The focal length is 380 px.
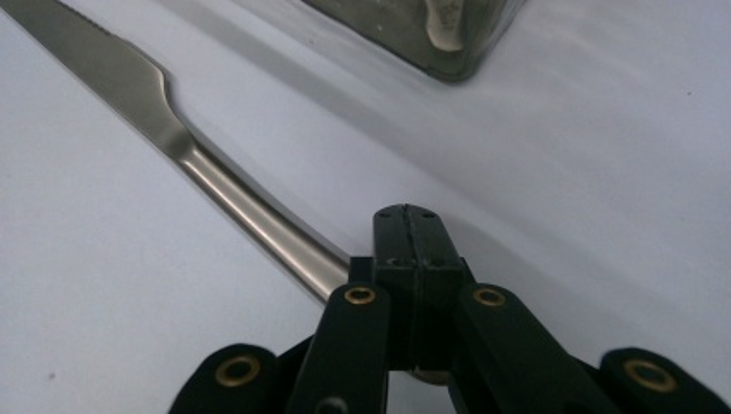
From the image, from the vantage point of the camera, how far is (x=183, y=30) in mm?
132

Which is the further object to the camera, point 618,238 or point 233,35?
point 233,35

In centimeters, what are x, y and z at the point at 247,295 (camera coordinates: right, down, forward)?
(-3.5, 2.6, 11.0)

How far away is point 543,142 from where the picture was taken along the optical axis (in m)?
0.116

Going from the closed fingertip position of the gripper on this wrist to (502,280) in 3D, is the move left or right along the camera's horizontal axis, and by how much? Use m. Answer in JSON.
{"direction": "right", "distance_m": 0.031}

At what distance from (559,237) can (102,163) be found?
14.6 cm

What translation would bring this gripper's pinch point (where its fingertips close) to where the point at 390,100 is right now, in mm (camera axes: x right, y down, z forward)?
(0, -43, 10)

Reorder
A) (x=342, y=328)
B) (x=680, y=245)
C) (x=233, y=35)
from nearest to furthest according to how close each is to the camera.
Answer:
(x=342, y=328), (x=680, y=245), (x=233, y=35)

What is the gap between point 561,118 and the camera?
11.8cm

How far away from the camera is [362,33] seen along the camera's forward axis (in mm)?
128

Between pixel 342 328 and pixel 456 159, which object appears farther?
pixel 456 159

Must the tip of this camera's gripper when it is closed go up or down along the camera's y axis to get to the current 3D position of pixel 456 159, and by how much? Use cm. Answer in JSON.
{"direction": "up", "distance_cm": 2.3}

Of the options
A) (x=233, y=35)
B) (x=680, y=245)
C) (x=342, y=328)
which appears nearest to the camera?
(x=342, y=328)

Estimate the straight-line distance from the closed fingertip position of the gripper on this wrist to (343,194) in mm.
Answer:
20

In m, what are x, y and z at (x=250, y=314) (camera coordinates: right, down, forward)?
(-0.033, 0.031, 0.109)

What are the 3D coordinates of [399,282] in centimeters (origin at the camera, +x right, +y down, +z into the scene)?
(0.7, 1.5, 7.5)

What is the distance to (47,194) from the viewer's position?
121 mm

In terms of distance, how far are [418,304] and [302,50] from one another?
0.313 feet

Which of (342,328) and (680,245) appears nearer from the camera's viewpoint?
(342,328)

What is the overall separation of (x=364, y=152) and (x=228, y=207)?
0.150 ft

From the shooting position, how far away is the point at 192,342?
10.8cm

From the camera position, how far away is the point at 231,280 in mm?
112

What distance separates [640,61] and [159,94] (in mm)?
159

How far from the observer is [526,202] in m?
0.112

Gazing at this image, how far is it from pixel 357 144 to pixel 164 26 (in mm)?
83

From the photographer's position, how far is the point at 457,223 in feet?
0.367

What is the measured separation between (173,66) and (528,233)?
0.129 meters
